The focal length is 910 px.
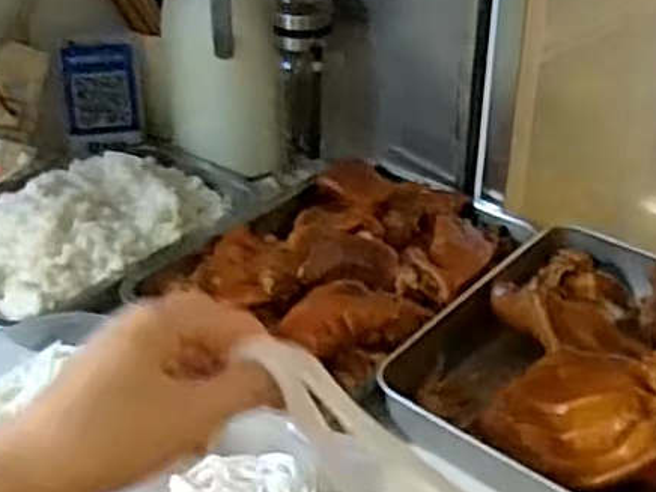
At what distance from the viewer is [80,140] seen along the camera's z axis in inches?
42.51

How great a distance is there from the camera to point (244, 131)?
1.010 metres

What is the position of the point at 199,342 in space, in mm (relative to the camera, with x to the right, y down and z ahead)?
(-51, 38, 361)

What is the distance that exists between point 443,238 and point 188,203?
0.866ft

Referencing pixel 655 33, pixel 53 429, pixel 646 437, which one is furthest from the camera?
pixel 655 33

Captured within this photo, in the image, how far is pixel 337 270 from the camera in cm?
78.7

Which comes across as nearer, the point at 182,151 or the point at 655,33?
the point at 182,151

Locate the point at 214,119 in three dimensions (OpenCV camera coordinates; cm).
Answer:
(-12.7, -14.1, 101.3)

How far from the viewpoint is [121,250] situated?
2.763ft

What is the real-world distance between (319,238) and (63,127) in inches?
16.47

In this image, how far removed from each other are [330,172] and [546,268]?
0.830 feet

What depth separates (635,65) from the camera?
1.335m

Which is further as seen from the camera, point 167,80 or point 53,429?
point 167,80

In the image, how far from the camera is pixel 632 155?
1386mm

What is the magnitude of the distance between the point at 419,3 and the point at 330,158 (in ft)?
0.628

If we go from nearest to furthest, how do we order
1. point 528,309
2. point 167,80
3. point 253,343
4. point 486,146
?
point 253,343 < point 528,309 < point 486,146 < point 167,80

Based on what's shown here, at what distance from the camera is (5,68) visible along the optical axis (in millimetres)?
947

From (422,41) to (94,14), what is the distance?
39.8 cm

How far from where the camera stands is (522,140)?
2.900 ft

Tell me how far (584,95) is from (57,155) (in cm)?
77.6

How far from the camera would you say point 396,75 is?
0.979 metres

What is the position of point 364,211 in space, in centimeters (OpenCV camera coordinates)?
(3.6, -3.3, 87.1)

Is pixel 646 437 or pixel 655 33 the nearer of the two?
pixel 646 437
